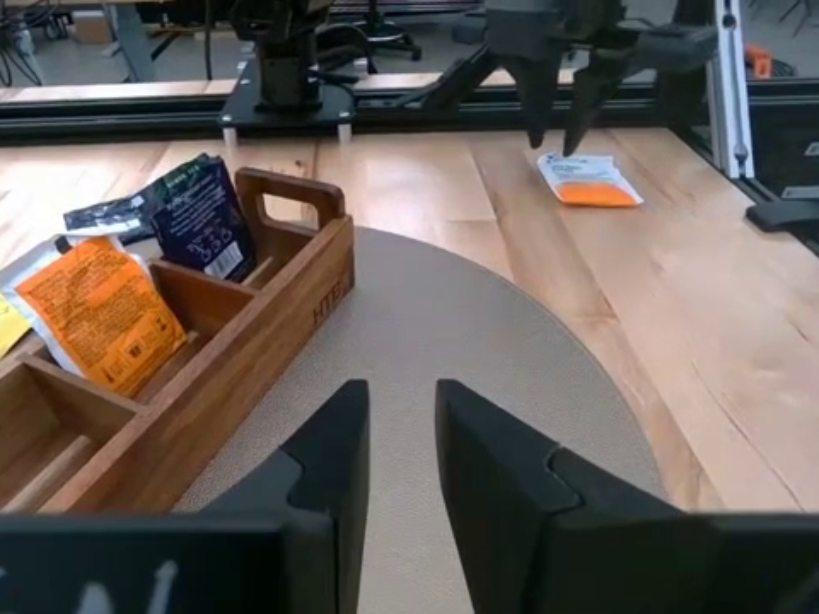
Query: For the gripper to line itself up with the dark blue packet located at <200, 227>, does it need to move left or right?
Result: Left.
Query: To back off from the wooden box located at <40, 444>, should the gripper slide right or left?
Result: Right.
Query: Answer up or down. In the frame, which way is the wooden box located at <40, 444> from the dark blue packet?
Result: Down.
